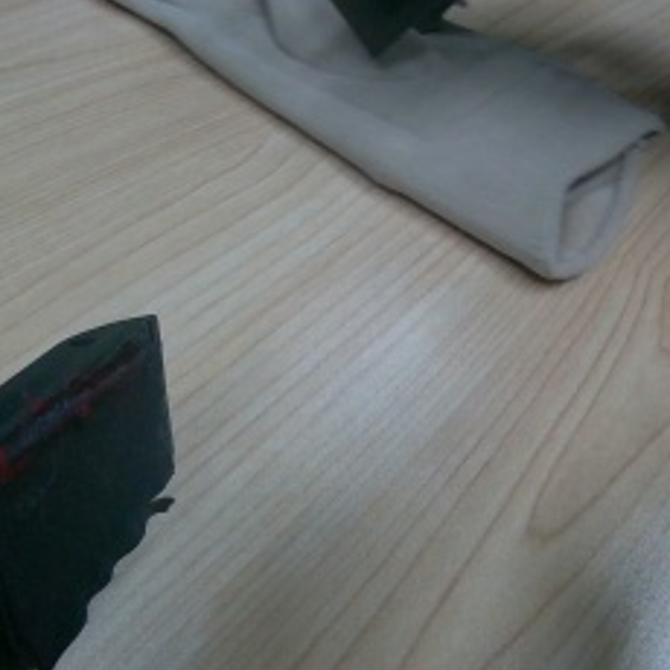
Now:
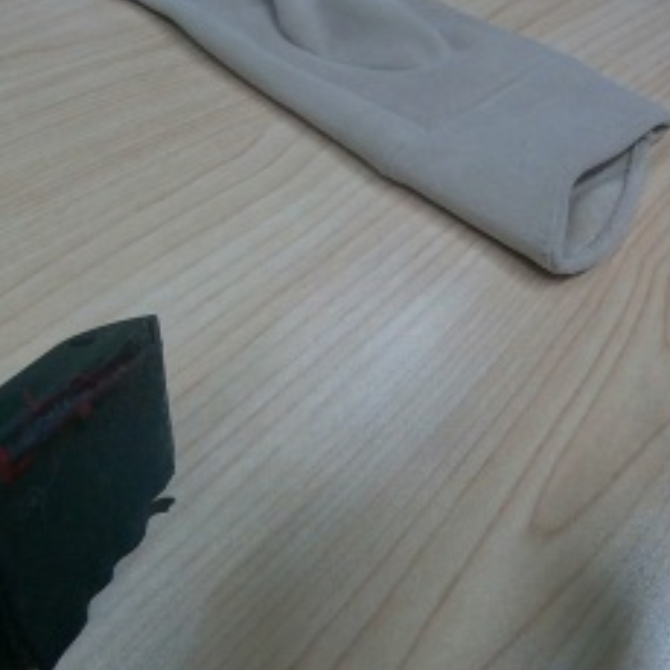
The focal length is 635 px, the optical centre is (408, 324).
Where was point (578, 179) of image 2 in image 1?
[570, 185]
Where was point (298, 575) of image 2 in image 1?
[298, 578]
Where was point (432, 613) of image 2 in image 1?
[431, 615]
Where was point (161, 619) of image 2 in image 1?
[163, 621]
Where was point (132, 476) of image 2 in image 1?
on the gripper
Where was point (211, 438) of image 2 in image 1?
[212, 443]
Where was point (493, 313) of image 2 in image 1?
[491, 319]
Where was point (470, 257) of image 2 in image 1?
[468, 264]
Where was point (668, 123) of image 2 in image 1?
[659, 131]
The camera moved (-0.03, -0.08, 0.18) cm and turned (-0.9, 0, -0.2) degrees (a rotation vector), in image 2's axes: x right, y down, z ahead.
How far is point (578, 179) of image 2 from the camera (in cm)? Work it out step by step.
In image 1: (570, 185)
Lens distortion: small
Without the rotation = (570, 185) rotated by (0.9, 0, 0.2) degrees = (571, 175)
Disparity in x = 571 − 578 = -7 px, too small to triangulate
Depth by eye ≈ 18.4 cm
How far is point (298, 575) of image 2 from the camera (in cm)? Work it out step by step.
In image 1: (298, 578)
Lens distortion: small
Without the rotation = (298, 578) rotated by (0.9, 0, 0.2) degrees = (298, 566)
Disparity in y = 566 − 575 = -9 px, too small to triangulate
Depth by eye ≈ 11.0 cm
